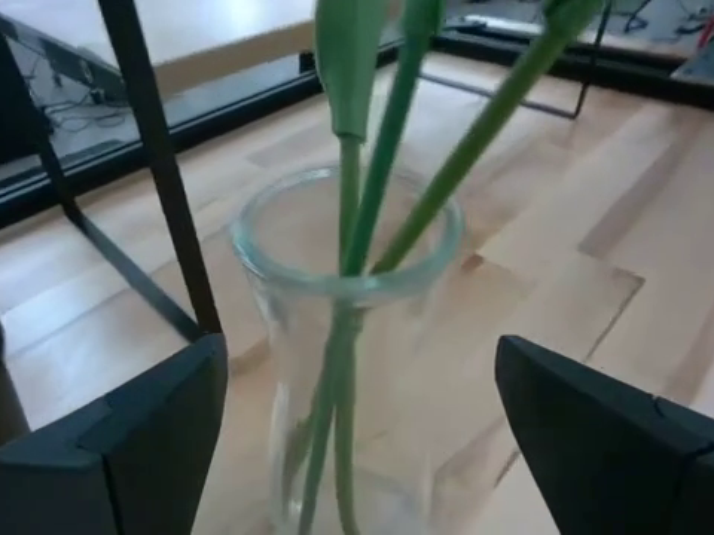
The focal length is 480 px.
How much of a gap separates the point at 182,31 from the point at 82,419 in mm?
243

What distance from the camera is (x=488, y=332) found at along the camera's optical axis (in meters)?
0.32

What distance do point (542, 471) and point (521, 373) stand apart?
0.02 meters

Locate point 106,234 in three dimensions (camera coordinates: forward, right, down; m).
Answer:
(0.357, -0.194, -0.026)

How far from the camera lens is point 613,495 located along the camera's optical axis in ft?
0.24

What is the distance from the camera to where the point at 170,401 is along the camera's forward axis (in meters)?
0.07

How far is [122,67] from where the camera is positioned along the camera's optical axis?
0.16 metres

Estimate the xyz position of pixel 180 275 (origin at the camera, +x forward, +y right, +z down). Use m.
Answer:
(0.325, -0.122, 0.006)

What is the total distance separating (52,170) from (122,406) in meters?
0.35

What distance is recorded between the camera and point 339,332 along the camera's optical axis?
0.11 meters

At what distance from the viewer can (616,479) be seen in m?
0.07

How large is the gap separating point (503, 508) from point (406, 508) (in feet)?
0.14

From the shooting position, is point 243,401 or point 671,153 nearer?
point 243,401

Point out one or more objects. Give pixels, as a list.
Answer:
- clear glass vase [345,342]

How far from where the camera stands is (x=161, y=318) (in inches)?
11.40

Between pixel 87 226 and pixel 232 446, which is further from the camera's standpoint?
pixel 87 226

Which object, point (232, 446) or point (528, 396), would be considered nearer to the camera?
point (528, 396)

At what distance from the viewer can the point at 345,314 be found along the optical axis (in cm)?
10.3
